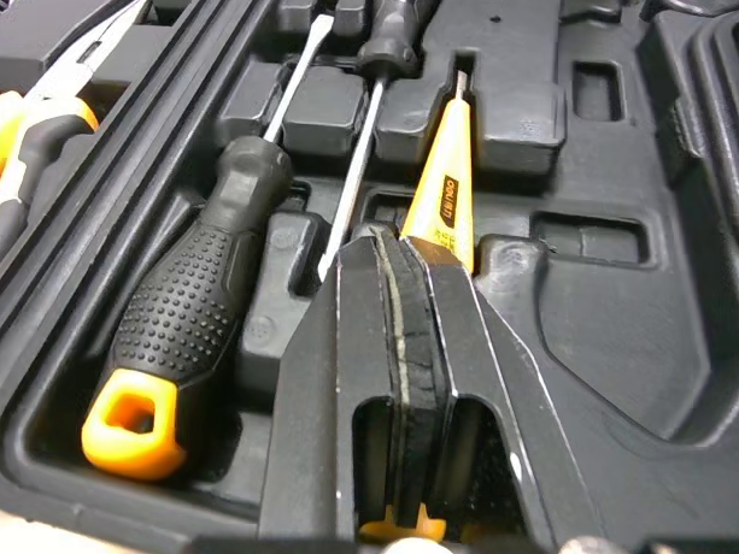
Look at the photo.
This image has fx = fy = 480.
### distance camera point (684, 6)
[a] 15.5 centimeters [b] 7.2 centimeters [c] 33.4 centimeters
[a] 15.5 centimeters

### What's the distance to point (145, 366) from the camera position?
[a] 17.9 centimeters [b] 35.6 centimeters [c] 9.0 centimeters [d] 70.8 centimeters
[c] 9.0 centimeters

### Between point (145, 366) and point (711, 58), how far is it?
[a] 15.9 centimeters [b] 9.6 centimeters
[a] 15.9 centimeters

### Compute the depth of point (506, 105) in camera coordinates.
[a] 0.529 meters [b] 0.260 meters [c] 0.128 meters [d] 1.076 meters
[c] 0.128 meters

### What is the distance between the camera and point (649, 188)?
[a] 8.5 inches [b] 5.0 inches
[b] 5.0 inches

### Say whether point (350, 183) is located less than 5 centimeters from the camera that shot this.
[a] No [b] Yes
[a] No

